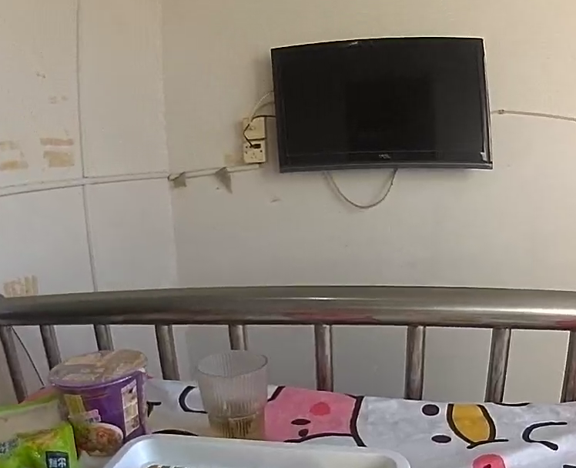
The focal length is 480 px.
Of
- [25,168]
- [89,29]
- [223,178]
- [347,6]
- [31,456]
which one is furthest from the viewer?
[223,178]

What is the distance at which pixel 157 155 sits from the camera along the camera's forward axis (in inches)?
72.40

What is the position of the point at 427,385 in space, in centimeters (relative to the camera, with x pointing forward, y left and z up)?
(171.9, -54.9, -57.2)

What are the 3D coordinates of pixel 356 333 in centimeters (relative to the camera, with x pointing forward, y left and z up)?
(175.1, -25.9, -37.3)

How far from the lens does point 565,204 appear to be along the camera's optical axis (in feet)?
5.019

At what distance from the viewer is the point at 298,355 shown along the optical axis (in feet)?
6.013

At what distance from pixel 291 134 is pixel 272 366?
91.9 cm

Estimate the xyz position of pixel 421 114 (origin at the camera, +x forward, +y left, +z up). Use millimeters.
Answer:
(1571, -452, 432)

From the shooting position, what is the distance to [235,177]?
185.2cm

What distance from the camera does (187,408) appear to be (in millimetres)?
645

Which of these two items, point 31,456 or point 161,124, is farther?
point 161,124

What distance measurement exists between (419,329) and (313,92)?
3.857 ft

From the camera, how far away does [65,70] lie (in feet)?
4.276

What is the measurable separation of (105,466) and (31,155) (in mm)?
1019

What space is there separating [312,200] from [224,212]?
0.357 m

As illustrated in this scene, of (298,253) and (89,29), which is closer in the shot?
(89,29)

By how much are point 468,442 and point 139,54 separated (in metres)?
1.724

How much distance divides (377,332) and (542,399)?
0.731m

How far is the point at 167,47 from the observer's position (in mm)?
1855

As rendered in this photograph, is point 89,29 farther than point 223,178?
No

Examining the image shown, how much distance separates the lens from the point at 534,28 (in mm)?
1486

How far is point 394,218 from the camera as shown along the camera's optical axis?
171.0 centimetres

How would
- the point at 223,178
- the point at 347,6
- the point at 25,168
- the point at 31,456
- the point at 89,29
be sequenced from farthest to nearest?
the point at 223,178 → the point at 347,6 → the point at 89,29 → the point at 25,168 → the point at 31,456
